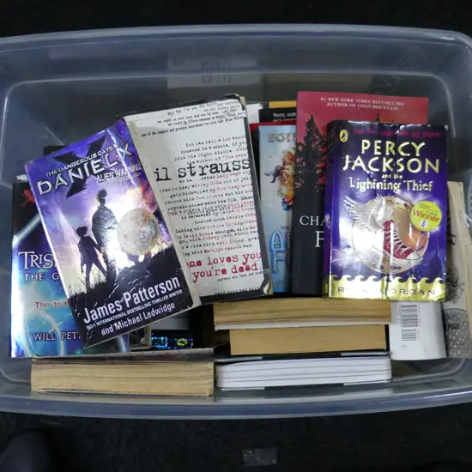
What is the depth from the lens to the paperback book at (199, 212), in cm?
91.5
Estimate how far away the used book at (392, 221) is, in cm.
91.3
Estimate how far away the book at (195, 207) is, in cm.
91.5
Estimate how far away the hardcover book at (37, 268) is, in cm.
91.3
